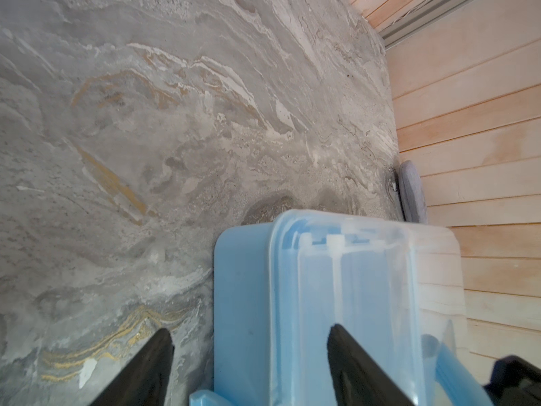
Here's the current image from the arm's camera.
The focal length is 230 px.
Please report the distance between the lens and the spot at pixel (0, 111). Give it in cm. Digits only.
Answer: 9.7
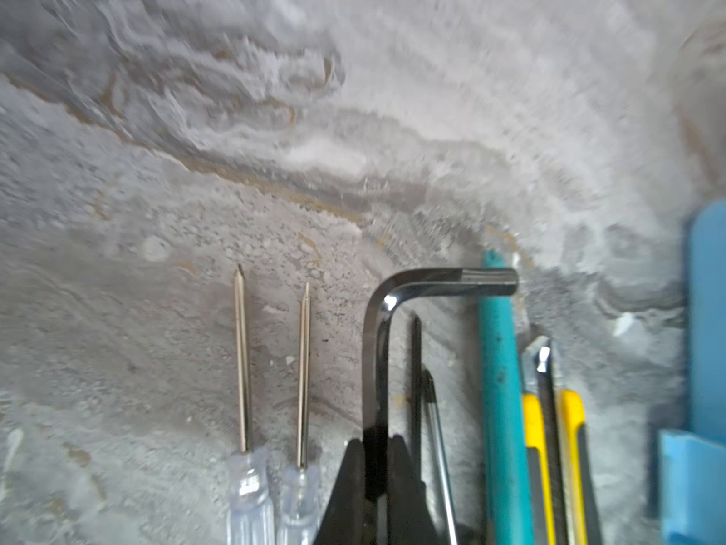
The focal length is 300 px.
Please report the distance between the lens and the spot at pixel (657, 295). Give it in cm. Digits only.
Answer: 14.5
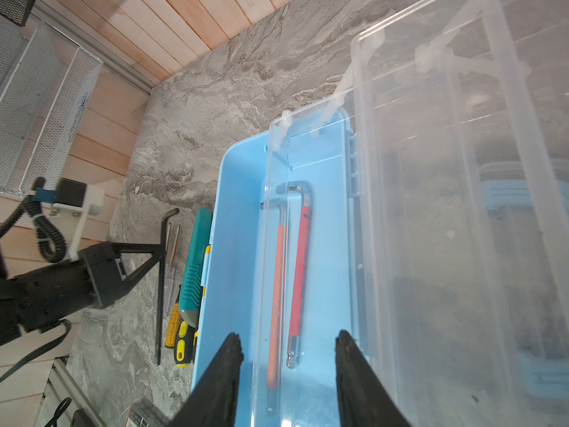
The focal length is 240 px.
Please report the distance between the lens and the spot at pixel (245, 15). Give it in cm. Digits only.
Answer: 48.6
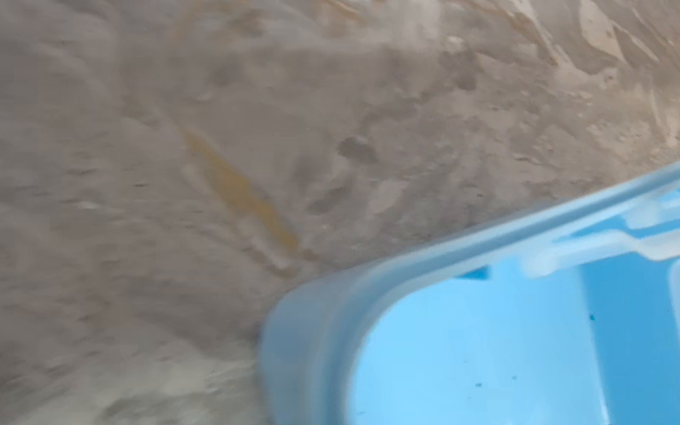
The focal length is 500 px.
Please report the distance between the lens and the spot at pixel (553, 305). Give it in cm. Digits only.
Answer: 19.8
